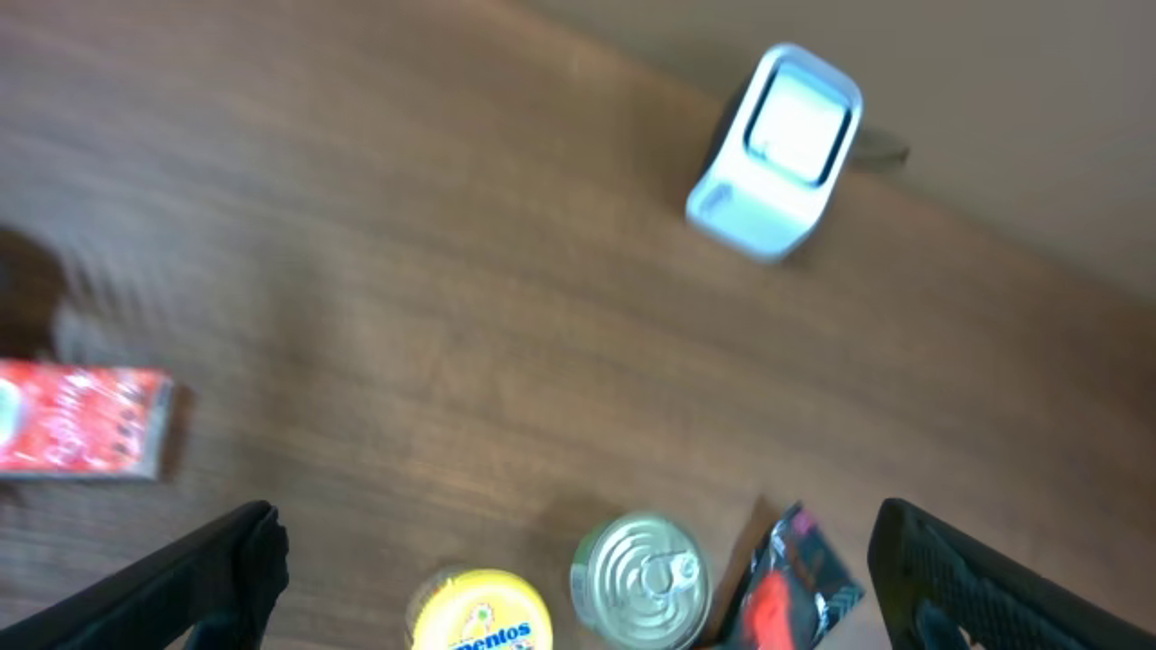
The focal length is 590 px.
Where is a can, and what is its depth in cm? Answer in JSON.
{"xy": [640, 580], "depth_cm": 32.3}
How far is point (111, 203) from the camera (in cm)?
33.0
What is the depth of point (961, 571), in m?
0.073
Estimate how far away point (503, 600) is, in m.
0.240
